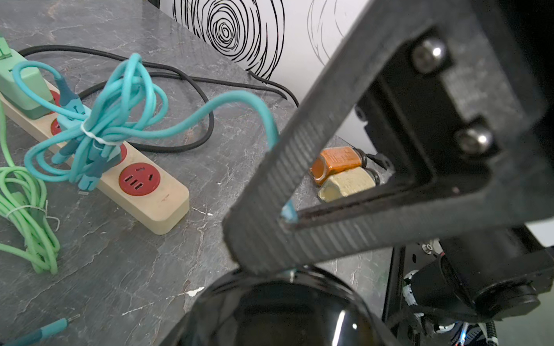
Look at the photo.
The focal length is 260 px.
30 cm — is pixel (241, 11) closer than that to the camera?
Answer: no
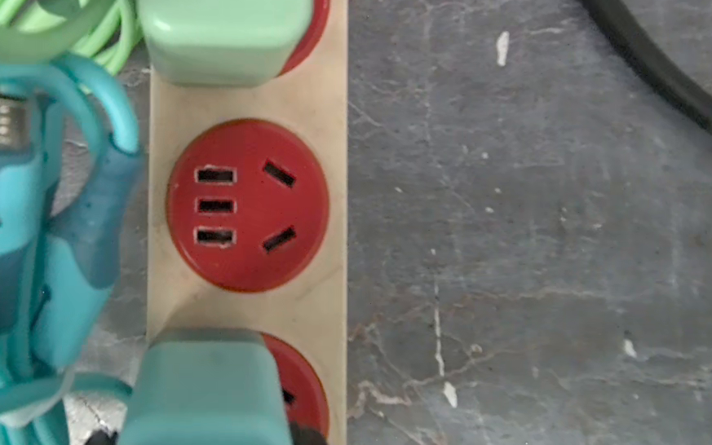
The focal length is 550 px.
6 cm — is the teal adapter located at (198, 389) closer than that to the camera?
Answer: no
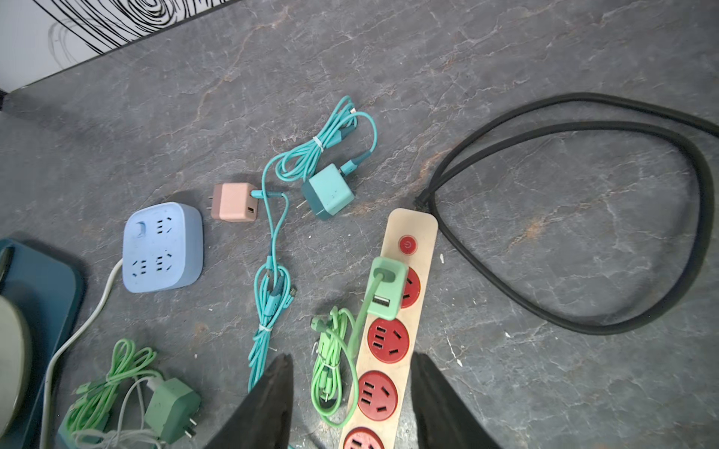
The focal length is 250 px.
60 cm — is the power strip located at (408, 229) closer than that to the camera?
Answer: yes
